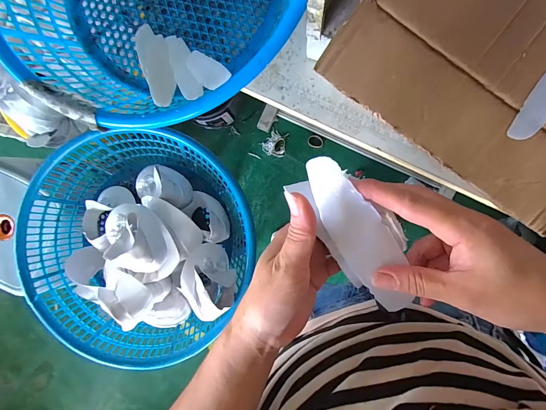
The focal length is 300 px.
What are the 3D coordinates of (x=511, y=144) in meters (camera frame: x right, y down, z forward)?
(0.324, -0.083, 0.408)

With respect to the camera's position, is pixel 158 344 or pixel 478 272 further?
pixel 158 344

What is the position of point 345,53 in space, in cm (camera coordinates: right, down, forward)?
(9.9, -20.7, 40.8)

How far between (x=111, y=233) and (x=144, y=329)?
27.6 cm

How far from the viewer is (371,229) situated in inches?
9.09

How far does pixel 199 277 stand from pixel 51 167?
1.339 ft

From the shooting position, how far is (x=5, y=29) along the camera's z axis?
439mm

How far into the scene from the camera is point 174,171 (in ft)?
2.450

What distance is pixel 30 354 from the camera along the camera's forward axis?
4.271 feet

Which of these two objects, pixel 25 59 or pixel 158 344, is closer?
pixel 25 59

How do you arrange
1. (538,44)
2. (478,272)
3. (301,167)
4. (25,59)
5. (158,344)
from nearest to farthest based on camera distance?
(478,272) < (538,44) < (25,59) < (158,344) < (301,167)

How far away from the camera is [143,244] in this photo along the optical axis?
22.09 inches

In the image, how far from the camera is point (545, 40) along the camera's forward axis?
391 mm

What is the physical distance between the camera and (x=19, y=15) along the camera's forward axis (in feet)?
1.520

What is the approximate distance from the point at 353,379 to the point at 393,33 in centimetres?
41.5

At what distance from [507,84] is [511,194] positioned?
0.148 meters

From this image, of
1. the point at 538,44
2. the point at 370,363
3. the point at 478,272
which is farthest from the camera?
the point at 538,44

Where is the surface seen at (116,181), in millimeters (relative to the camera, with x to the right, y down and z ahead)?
(-402, -60, 768)

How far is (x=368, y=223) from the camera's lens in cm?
23.1

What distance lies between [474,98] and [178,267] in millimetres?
643

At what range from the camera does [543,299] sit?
0.174 m

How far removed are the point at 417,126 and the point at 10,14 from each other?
0.623 m

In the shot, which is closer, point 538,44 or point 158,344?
point 538,44
